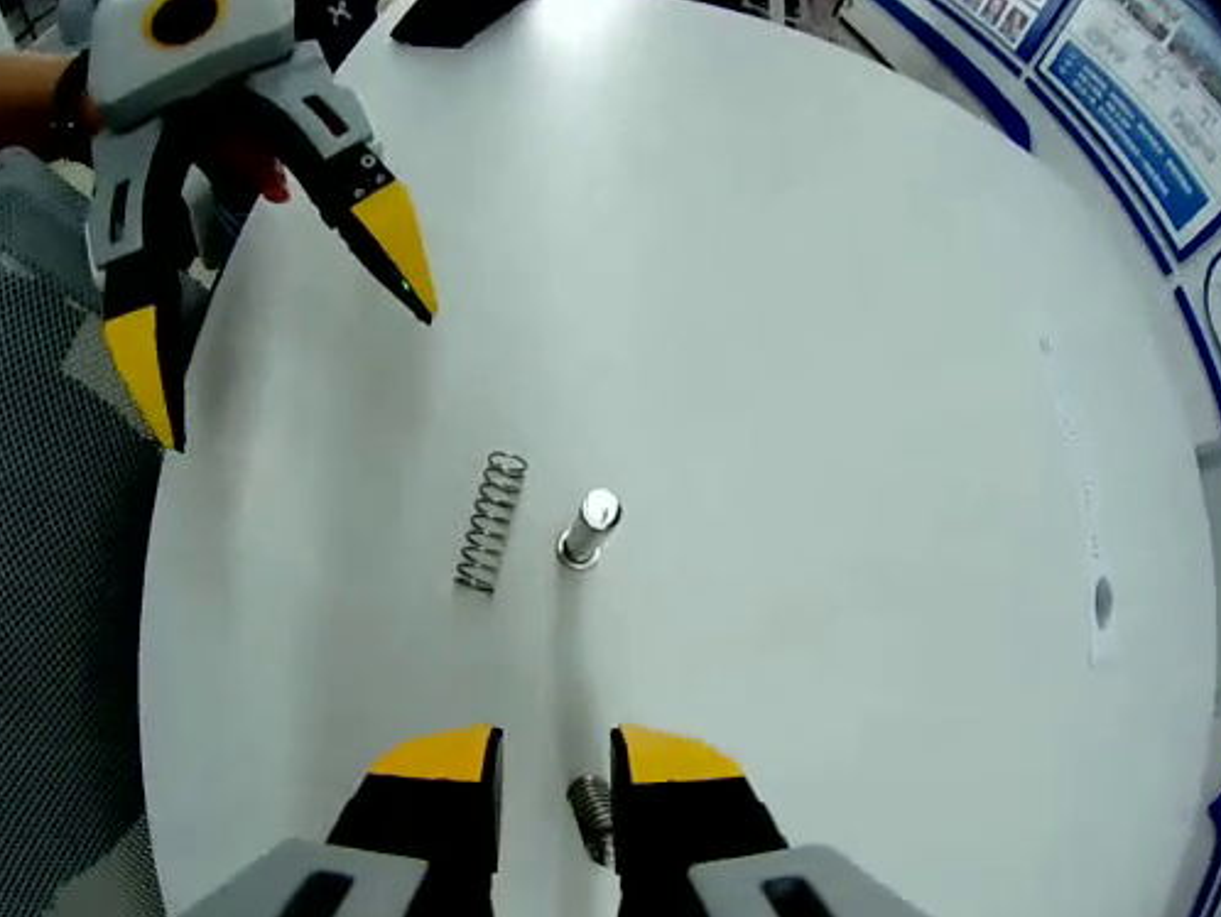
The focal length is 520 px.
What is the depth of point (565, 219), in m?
0.248
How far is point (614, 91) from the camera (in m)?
0.296
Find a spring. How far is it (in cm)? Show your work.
Position in the image: (496, 494)
Edges: (472, 587), (509, 454)
Size in the image = √((509 − 472)² + (587 − 454)²) = 138 px
Actual size ≈ 5.4 cm
Distance from the camera = focal length × actual size / size in the image = 520 × 5.4 / 138 = 20.3 cm
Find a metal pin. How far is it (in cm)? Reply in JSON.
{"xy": [594, 530], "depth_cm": 14.3}
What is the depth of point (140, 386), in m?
0.117
